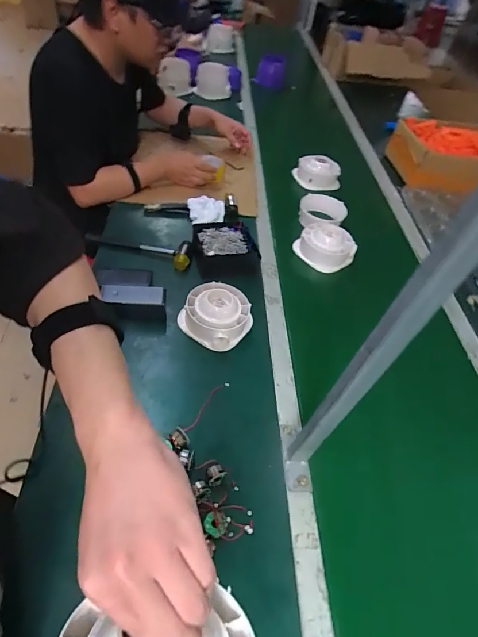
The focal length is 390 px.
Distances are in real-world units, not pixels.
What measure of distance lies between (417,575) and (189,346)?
565 millimetres

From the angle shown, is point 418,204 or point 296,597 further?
point 418,204

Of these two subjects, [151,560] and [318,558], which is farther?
[318,558]

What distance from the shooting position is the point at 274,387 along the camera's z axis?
29.09 inches

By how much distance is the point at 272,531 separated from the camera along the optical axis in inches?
22.45

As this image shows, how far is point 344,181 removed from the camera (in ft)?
4.421

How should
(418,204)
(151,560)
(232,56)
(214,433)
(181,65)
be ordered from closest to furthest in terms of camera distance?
(151,560), (214,433), (418,204), (181,65), (232,56)

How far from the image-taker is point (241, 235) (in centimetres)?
91.4

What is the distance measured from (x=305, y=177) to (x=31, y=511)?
1140 mm

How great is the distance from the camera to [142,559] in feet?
0.695

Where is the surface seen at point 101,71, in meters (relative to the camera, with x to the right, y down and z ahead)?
(-0.348, -0.625, 0.955)

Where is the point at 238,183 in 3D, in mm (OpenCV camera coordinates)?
(-3, -399, 1137)

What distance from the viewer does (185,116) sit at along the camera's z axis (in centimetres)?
123.8

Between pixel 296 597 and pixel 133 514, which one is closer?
pixel 133 514

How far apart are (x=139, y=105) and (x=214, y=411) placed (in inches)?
38.04

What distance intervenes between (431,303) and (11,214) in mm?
366

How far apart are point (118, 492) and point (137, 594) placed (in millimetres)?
52

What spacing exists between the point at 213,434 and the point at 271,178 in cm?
110.8

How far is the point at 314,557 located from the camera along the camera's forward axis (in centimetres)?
55.9

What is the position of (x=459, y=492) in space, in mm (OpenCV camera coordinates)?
(385, 305, 704)

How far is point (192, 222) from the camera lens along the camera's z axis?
40.08 inches

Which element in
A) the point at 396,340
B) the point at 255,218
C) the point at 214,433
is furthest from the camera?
the point at 255,218

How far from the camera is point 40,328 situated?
295 mm
